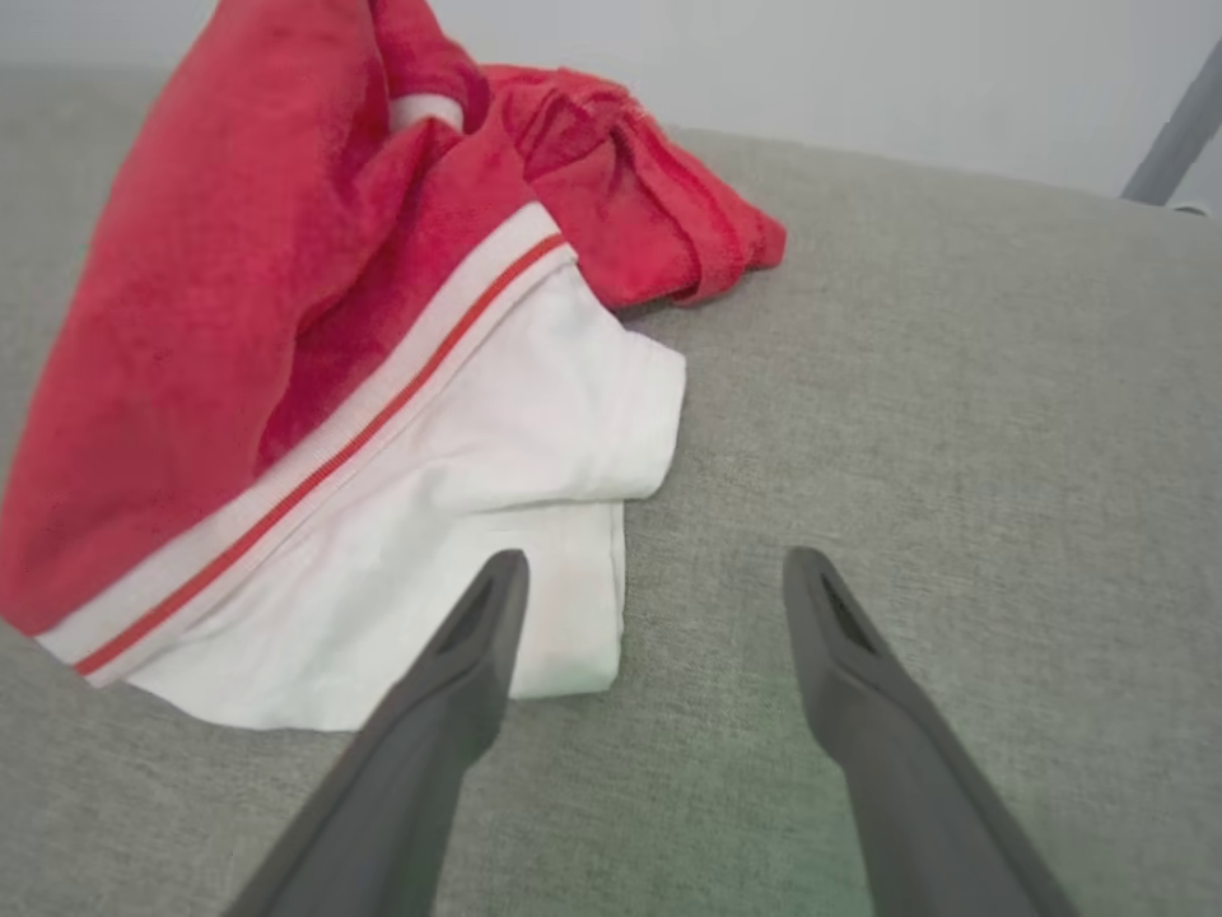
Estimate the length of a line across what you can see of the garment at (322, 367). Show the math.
True size ≈ 13.2 cm
Endpoints: (83, 273), (645, 494)
Apparent size = √((645 − 83)² + (494 − 273)²) = 604 px
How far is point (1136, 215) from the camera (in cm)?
28.4
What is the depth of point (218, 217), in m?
0.135
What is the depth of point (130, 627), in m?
0.137
